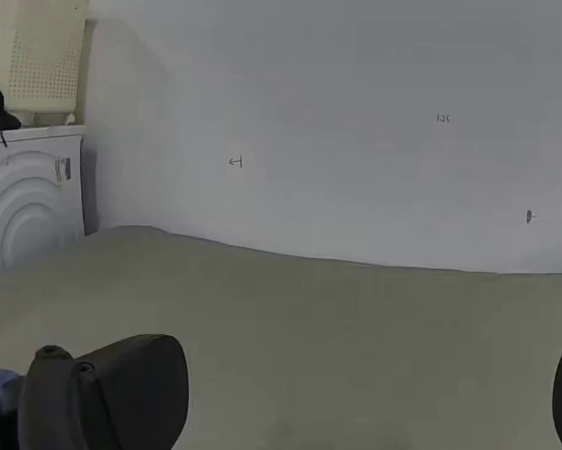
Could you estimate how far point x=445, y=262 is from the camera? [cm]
Its depth is about 102.4 cm.

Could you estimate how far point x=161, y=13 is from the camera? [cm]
Its depth is about 107.0 cm.

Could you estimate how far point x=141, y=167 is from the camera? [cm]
Its depth is about 123.2 cm.

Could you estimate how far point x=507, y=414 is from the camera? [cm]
Its depth is about 39.7 cm.

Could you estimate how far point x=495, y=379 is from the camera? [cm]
Its depth is about 47.7 cm.

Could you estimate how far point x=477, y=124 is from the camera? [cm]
Its depth is about 89.6 cm.

